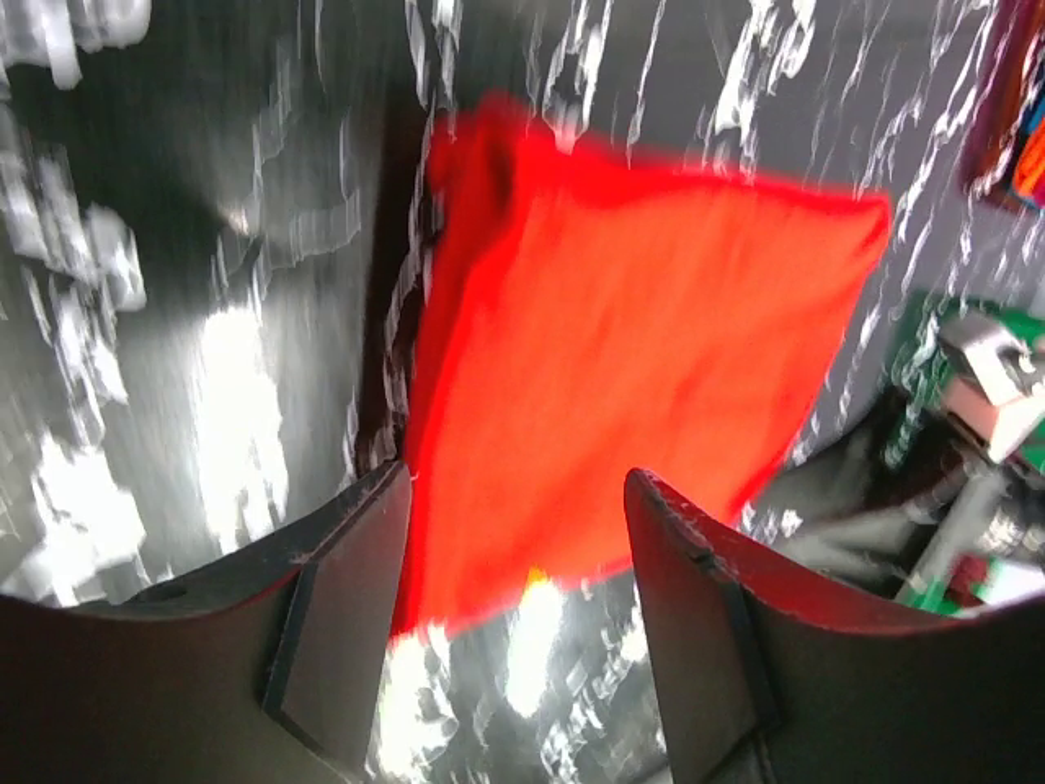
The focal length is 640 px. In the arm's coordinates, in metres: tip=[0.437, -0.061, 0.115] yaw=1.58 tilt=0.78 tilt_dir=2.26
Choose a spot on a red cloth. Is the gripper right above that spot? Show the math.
Red cloth: at (647, 317)
Going straight down, the gripper lands at: (341, 359)
Gap right in the picture ≈ 0.113 m
Gap up in the picture ≈ 0.006 m
Picture right, in the arm's axes = (cos(yaw), sin(yaw)) = (cos(1.58), sin(1.58)) = (-0.009, 1.000)
Picture up, in the arm's axes = (-sin(yaw), cos(yaw)) = (-1.000, -0.009)
Move = gap right × picture right + gap up × picture up = 0.113 × (-0.009, 1.000) + 0.006 × (-1.000, -0.009) = (-0.007, 0.113) m
Target = tip + move = (0.437, -0.061) + (-0.007, 0.113) = (0.430, 0.052) m
Length of the move = √((-0.007)² + 0.113²) = 0.113 m
Lined up (within 0.02 m)? 0.113 ≥ 0.02, so no
